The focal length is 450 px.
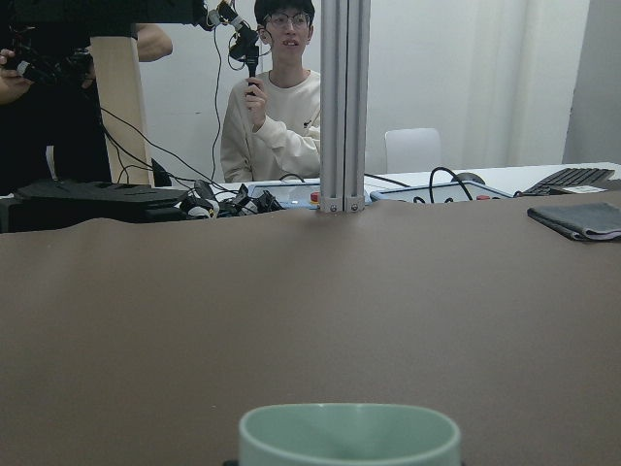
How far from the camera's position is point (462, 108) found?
9.027 feet

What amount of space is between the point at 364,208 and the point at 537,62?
212.4cm

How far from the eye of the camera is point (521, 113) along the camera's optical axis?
8.052 ft

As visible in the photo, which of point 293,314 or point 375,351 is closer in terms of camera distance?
point 375,351

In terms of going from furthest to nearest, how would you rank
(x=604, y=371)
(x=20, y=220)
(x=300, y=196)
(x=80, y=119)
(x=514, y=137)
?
1. (x=514, y=137)
2. (x=80, y=119)
3. (x=300, y=196)
4. (x=20, y=220)
5. (x=604, y=371)

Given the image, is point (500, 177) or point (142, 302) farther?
point (500, 177)

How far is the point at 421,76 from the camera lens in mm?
2653

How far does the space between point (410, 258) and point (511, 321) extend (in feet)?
0.500

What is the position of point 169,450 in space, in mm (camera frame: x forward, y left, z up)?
(258, 81, -123)

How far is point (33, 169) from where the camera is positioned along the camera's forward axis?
60.13 inches

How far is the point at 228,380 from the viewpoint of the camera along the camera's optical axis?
0.318 meters

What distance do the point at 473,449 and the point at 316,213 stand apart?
0.462 m

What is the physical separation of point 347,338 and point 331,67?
398 millimetres

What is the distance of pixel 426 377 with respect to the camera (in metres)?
0.318

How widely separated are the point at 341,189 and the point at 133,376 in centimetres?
42.2

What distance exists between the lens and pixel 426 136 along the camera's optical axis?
2256 millimetres

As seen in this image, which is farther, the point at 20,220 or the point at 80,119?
the point at 80,119

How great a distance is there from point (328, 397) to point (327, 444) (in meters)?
0.105

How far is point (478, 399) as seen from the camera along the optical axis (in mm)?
296

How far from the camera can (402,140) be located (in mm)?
2229

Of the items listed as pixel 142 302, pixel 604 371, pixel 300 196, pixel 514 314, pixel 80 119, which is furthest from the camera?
pixel 80 119

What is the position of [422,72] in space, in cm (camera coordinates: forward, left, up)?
(264.7, -65.4, 95.7)

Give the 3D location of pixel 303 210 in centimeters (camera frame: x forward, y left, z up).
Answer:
(69.5, 1.2, 3.9)
